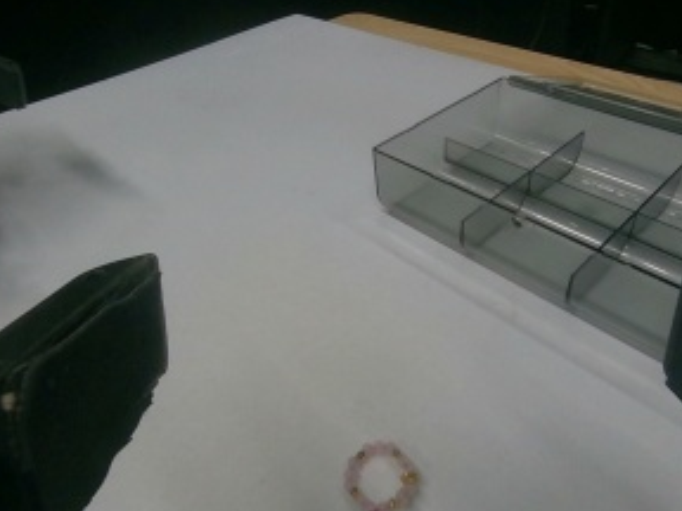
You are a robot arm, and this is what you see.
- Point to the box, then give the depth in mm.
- (595,211), 268 millimeters
